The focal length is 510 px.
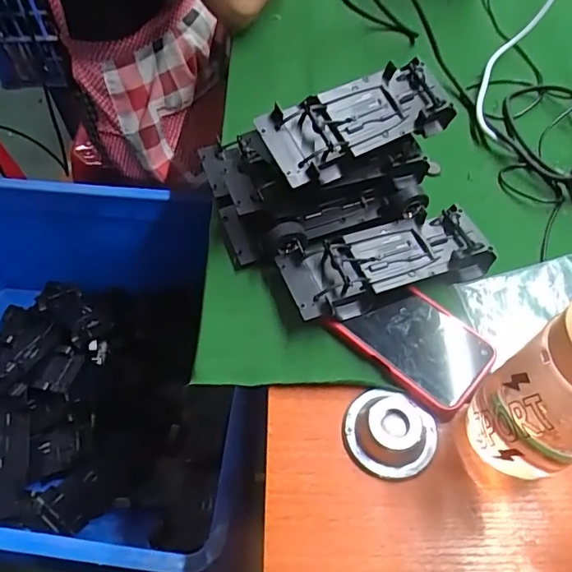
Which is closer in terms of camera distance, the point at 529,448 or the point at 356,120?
the point at 529,448

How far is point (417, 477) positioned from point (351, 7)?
0.56m

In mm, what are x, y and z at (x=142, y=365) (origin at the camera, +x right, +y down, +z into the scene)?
(-225, 125, 809)

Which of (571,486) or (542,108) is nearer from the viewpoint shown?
(571,486)

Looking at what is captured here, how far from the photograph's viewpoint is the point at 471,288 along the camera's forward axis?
468 millimetres

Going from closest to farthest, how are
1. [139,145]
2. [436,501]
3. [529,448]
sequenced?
[529,448]
[436,501]
[139,145]

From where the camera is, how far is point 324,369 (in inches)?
16.85

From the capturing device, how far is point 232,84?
0.84m

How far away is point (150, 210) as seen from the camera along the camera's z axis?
31.11 inches

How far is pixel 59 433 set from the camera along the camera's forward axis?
2.736ft

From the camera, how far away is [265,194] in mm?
463

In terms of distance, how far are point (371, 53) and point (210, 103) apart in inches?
10.74

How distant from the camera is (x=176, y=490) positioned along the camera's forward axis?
0.78 m

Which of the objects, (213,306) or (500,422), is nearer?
(500,422)

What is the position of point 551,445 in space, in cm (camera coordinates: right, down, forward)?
(16.4, 9.8, 31.7)

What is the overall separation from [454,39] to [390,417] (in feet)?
1.97

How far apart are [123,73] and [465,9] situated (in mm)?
512

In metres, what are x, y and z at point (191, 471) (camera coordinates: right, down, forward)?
(-0.143, 0.281, 0.781)

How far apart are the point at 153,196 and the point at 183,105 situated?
0.16 m

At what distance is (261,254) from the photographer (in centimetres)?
47.2

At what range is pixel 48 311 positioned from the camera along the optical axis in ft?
3.04

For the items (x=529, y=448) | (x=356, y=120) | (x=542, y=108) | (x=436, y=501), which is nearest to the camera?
(x=529, y=448)

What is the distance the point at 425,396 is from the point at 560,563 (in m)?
0.14
